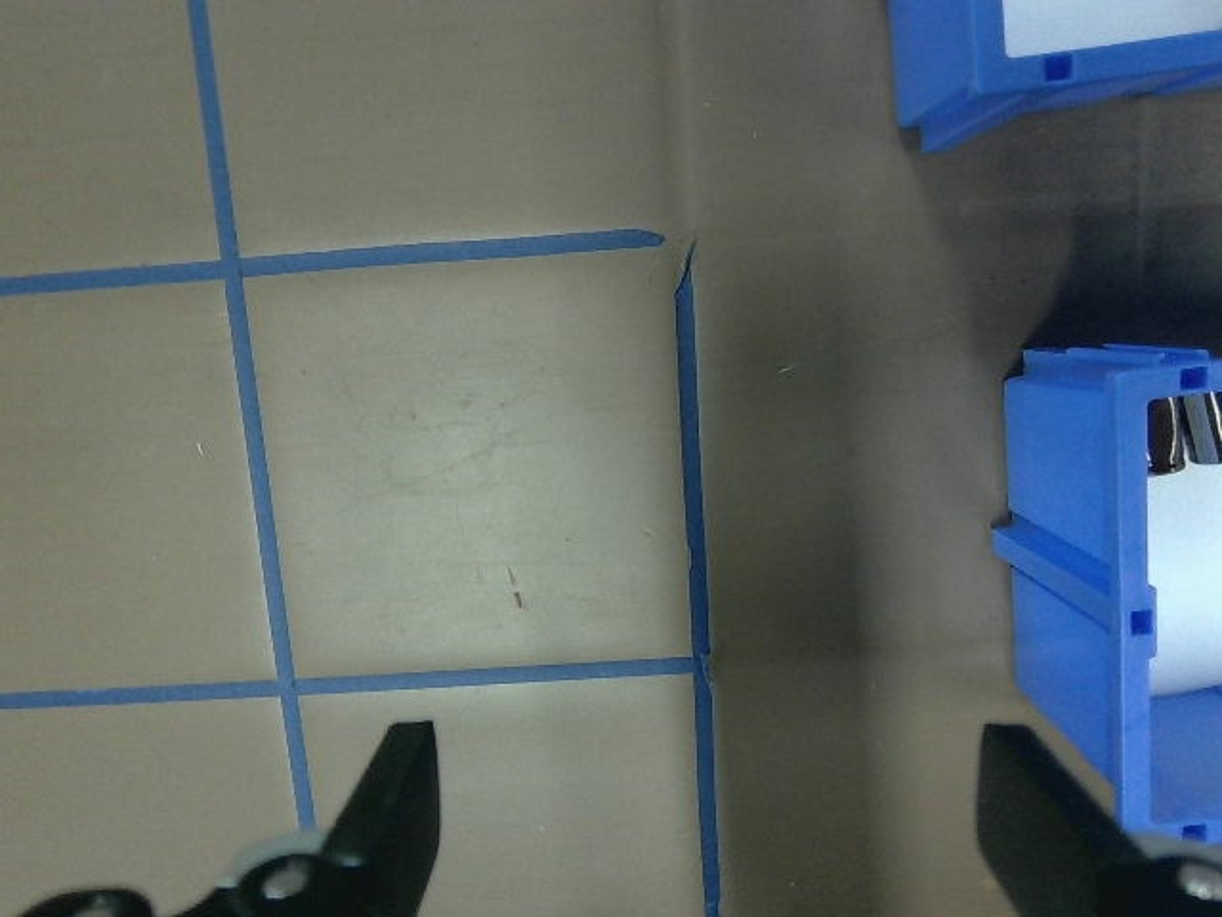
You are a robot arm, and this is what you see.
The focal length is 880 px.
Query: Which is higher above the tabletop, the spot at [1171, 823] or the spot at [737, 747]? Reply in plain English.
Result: It's the spot at [1171, 823].
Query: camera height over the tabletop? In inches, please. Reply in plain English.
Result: It's 18.8 inches up.
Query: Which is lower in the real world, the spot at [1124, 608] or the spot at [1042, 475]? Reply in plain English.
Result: The spot at [1042, 475] is lower.
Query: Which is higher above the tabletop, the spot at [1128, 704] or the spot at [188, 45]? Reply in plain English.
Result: It's the spot at [1128, 704].
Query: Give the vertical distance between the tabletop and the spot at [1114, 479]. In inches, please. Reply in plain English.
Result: It's 4.8 inches up.
